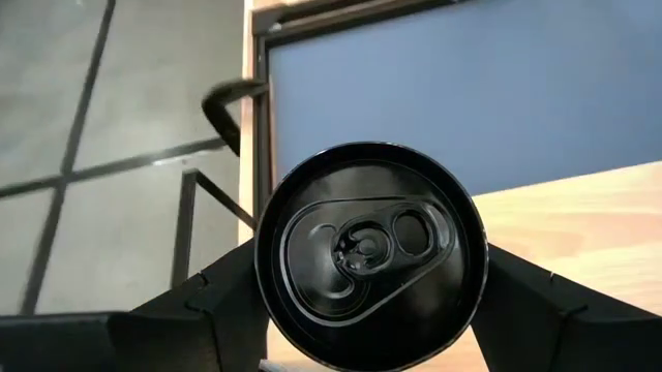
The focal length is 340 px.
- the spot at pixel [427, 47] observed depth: 0.52 m
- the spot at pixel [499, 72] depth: 0.47 m
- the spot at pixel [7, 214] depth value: 1.70 m
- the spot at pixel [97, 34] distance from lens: 2.45 m
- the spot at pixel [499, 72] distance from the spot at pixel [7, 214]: 2.29 m
